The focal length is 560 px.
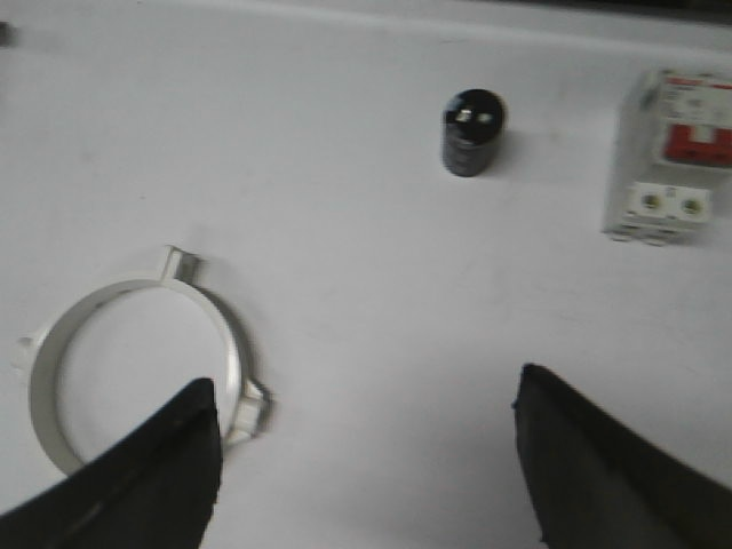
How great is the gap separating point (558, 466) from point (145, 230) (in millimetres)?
293

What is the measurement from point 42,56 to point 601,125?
13.62 inches

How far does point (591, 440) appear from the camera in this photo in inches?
3.30

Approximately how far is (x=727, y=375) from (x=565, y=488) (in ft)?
0.804

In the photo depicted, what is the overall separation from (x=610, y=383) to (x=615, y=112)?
148 millimetres

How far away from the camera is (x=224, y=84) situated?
1.139 ft

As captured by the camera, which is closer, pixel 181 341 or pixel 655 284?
pixel 655 284

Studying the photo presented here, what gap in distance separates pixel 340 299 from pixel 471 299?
0.236 ft

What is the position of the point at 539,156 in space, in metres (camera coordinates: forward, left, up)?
(0.316, -0.099, 0.059)

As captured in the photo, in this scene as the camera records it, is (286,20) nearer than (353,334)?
No

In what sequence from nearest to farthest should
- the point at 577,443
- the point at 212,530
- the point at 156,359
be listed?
the point at 577,443 → the point at 212,530 → the point at 156,359

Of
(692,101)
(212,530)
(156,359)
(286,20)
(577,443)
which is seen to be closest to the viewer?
(577,443)

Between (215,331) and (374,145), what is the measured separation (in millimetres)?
140

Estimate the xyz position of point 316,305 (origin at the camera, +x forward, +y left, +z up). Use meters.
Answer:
(0.314, 0.026, -0.025)

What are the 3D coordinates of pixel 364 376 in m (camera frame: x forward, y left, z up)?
(0.303, -0.001, -0.062)

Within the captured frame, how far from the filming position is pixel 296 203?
0.327m

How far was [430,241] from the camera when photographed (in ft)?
1.031

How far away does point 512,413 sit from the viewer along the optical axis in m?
0.291

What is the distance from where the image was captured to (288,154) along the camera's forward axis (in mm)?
334

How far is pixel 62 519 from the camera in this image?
0.222ft

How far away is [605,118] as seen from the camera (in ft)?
1.036

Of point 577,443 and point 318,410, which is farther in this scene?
point 318,410

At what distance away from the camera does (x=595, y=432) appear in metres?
0.086
